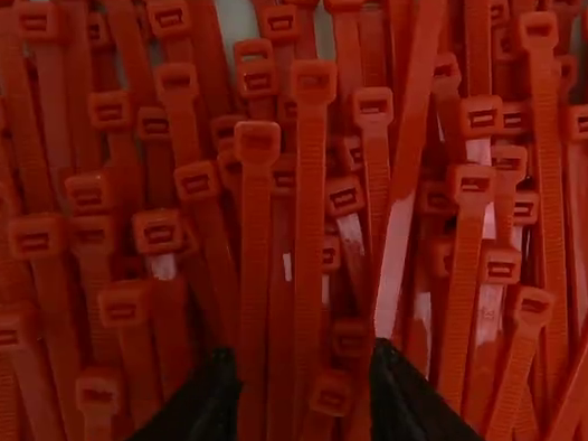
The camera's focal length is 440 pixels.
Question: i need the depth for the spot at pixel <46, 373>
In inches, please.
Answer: The depth is 3.7 inches.

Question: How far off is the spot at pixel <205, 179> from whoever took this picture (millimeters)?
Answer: Maybe 94 millimeters.

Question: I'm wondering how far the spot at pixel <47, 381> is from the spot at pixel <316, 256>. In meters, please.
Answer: roughly 0.064 meters

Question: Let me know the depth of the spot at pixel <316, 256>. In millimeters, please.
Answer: 94 millimeters from the camera.

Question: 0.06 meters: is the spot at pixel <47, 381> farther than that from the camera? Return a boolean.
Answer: true

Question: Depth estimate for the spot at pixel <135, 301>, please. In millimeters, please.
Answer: Close to 88 millimeters.

